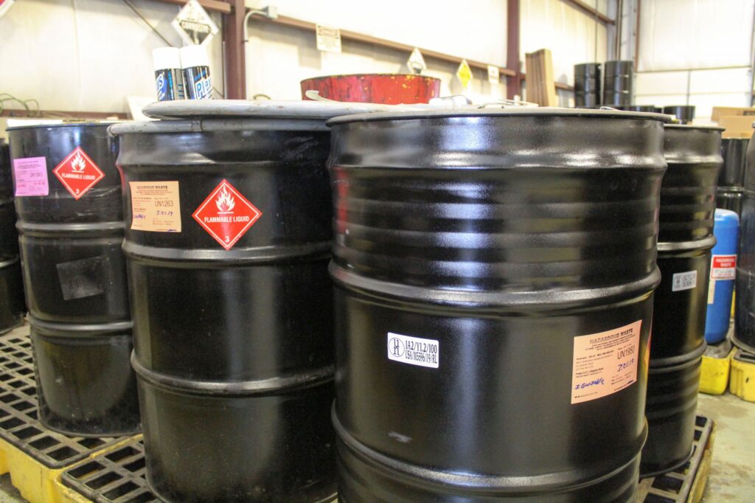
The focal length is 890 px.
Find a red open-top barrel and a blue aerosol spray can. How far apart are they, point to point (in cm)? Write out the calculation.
Red open-top barrel: at (374, 88), depth ≈ 319.1 cm
Blue aerosol spray can: at (196, 72), depth ≈ 264.3 cm
Gap in the image plane ≈ 52.7 cm
Depth gap = 319.1 - 264.3 = 54.8 cm
Distance = sqrt(gap in the image plane^2 + depth gap^2) = sqrt(52.7^2 + 54.8^2) = 76.0 cm
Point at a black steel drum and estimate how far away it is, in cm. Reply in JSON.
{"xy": [232, 304], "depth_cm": 215.6}
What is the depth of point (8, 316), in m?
3.626
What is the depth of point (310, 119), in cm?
214.8
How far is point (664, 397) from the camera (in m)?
2.456
